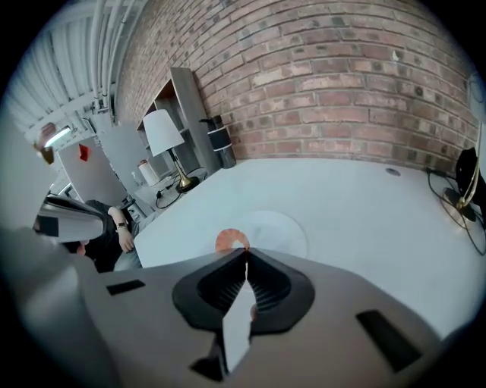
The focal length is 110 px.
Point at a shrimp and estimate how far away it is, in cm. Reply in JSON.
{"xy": [228, 240], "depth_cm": 12.0}
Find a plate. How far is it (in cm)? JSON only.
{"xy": [283, 227], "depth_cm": 19.7}
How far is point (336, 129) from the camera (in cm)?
31.1
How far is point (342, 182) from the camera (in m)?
0.261
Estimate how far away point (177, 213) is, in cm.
34.1
